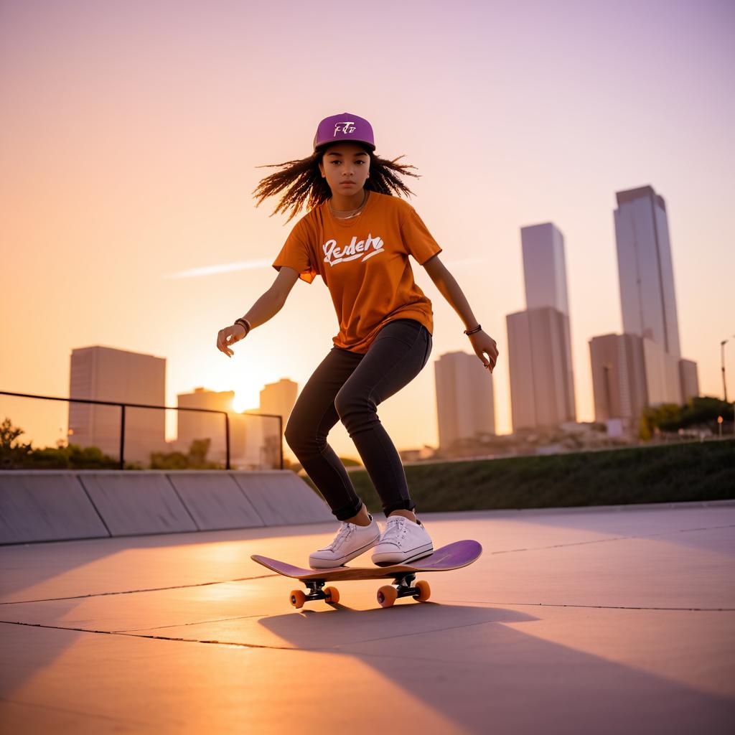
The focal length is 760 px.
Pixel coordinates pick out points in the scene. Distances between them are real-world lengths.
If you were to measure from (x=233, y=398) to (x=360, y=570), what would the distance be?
42.8 feet

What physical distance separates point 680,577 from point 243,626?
1980mm

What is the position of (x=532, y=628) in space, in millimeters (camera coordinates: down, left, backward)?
(773, -490, -2266)

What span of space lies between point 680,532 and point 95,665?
5.90 meters

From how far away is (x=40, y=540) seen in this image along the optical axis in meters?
9.39

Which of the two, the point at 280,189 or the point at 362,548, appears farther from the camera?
the point at 280,189

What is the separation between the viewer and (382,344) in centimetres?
357

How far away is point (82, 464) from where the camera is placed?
12188 mm

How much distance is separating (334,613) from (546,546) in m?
3.50

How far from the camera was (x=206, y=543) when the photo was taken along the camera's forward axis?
8656 mm

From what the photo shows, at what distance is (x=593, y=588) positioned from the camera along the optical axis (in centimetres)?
323

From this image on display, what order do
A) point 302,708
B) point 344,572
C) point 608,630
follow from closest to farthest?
point 302,708 → point 608,630 → point 344,572

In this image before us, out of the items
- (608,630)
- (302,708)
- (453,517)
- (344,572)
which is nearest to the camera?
(302,708)

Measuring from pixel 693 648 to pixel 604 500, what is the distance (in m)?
18.7

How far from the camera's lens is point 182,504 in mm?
12320

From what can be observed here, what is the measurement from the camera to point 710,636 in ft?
6.44

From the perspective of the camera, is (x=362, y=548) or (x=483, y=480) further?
(x=483, y=480)

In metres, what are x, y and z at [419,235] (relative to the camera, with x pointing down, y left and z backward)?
(-0.66, -0.26, -3.81)

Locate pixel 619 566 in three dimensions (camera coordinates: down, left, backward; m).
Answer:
(1.08, -1.36, -4.13)

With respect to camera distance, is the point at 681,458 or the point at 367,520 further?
the point at 681,458

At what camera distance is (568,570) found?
412cm

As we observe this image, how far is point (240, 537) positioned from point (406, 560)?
704 centimetres

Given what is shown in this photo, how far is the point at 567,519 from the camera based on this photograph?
11.5m
